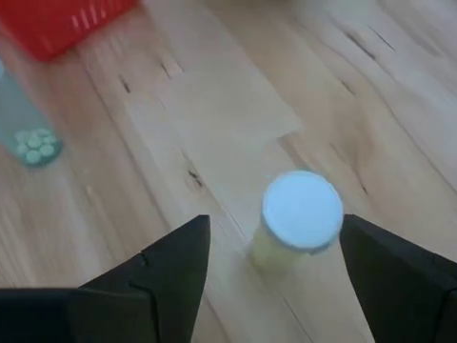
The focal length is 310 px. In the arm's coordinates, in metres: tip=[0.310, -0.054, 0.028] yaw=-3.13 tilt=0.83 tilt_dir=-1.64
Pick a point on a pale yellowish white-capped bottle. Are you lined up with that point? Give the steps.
Pale yellowish white-capped bottle: at (301, 213)
Going straight down, the gripper lands at: (277, 226)
Offset right in the picture ≈ 0.004 m
Offset up in the picture ≈ -0.001 m
Picture right, in the arm's axes = (cos(yaw), sin(yaw)) = (cos(-3.13), sin(-3.13)) = (-1.000, -0.012)
Picture up, in the arm's axes = (-sin(yaw), cos(yaw)) = (0.012, -1.000)
Move = offset right · picture right + offset up · picture up = 0.004 · (-1.000, -0.012) + (-0.001) · (0.012, -1.000) = (-0.004, 0.001) m
New position = tip + move = (0.310, -0.054) + (-0.004, 0.001) = (0.306, -0.053) m
Distance to move = √((-0.004)² + 0.001²) = 0.004 m
Lined up (within 0.02 m)? 0.004 < 0.02, so yes
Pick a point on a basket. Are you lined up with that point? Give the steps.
Basket: at (54, 19)
Going straight down, the gripper lands at: (277, 226)
Offset right in the picture ≈ -0.119 m
Offset up in the picture ≈ 0.122 m
Picture right, in the arm's axes = (cos(yaw), sin(yaw)) = (cos(-3.13), sin(-3.13)) = (-1.000, -0.012)
Picture up, in the arm's axes = (-sin(yaw), cos(yaw)) = (0.012, -1.000)
Move = offset right · picture right + offset up · picture up = -0.119 · (-1.000, -0.012) + 0.122 · (0.012, -1.000) = (0.120, -0.121) m
New position = tip + move = (0.310, -0.054) + (0.120, -0.121) = (0.430, -0.175) m
Distance to move = √(0.120² + (-0.121)²) = 0.170 m
Lined up (within 0.02 m)? 0.170 ≥ 0.02, so no
